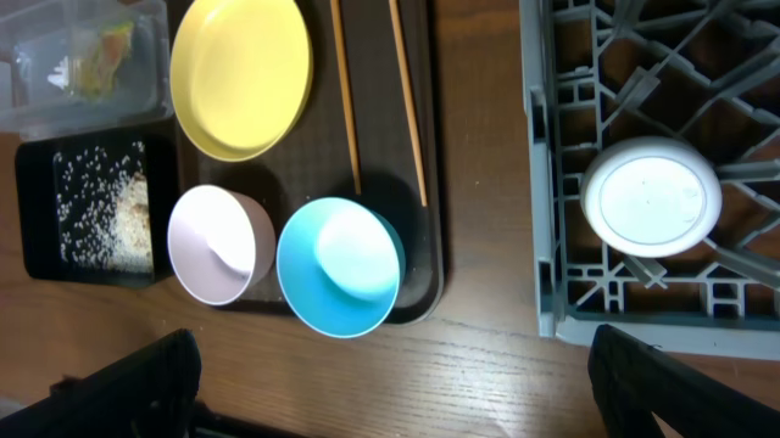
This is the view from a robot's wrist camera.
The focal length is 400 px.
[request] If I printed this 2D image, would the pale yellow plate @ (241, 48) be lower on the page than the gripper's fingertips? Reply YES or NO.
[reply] NO.
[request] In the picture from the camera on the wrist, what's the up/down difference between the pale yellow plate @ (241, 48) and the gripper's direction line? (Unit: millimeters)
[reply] 62 up
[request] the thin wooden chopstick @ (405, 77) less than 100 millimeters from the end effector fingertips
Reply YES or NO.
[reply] NO.
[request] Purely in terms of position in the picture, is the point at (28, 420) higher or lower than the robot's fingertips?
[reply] Lower.
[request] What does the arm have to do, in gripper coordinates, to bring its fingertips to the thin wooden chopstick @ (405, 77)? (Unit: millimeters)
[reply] 14 right, 40 up and 287 forward
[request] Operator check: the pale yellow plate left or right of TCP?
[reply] left
